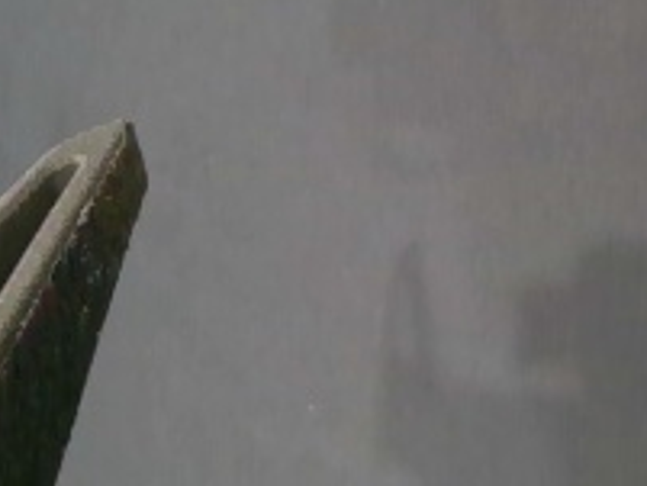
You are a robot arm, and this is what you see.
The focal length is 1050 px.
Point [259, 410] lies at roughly 320 millimetres from the camera.
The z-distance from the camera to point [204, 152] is 322 millimetres.
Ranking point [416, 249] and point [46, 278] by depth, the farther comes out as point [416, 249].
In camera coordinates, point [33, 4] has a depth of 334 millimetres.
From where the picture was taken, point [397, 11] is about 304 millimetres away.
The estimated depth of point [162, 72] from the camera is 324 millimetres.
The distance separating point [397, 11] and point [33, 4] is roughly 115 millimetres.
